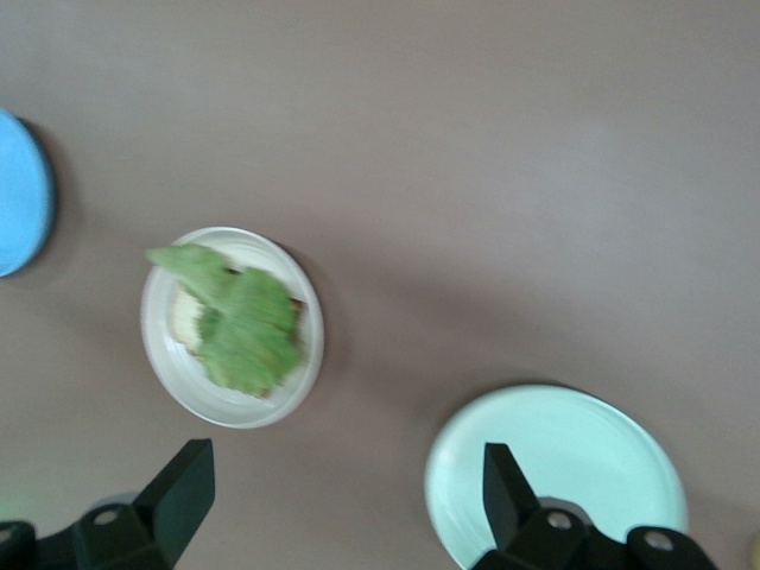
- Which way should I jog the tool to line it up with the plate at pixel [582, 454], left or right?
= right
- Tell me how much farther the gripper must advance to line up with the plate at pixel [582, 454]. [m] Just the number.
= 0.207
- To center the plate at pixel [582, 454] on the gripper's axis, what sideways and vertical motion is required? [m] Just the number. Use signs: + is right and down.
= (0.180, 0.105)
